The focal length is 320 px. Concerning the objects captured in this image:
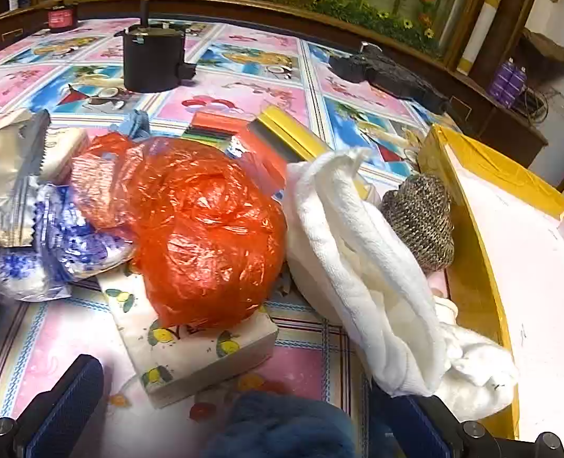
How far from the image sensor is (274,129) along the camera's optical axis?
0.591 feet

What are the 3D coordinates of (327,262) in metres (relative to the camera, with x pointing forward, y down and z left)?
(0.090, 0.009, -0.013)

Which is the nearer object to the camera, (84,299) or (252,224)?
(252,224)

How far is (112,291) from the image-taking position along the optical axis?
4.10 inches

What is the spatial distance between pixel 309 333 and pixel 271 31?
58.4 centimetres

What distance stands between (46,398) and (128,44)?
0.278 metres

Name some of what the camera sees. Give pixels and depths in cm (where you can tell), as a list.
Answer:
- metal scourer (421,223): 16.3 cm
- orange plastic bag (200,223): 9.2 cm
- lemon-print tissue pack (189,354): 9.6 cm
- yellow-rimmed white box (557,307)
- white towel (363,265): 9.3 cm

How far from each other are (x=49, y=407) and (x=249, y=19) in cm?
128.4

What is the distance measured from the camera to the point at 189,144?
10.4cm

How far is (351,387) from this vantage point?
0.418ft

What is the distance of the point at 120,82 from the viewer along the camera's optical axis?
27.3 centimetres

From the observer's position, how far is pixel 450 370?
96 mm

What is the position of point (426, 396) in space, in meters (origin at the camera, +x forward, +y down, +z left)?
(0.082, 0.048, -0.046)

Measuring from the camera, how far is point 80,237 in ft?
0.308

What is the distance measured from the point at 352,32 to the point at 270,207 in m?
1.260

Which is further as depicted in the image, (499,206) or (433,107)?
(433,107)

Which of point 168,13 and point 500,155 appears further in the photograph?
point 168,13

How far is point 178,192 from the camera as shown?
94mm
